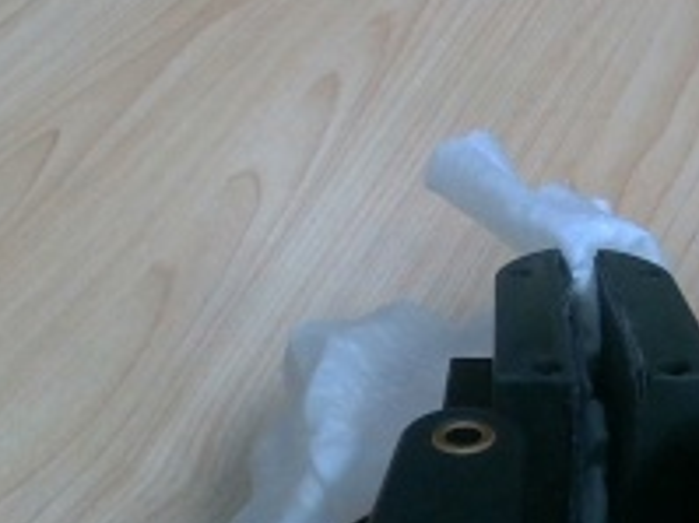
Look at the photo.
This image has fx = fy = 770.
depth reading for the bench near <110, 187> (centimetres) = 26
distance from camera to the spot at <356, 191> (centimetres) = 25
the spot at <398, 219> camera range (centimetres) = 24
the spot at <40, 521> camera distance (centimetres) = 20
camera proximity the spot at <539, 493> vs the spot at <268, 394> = spot at <539, 493>
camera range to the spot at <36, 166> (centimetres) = 26
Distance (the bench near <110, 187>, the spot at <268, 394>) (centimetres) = 9
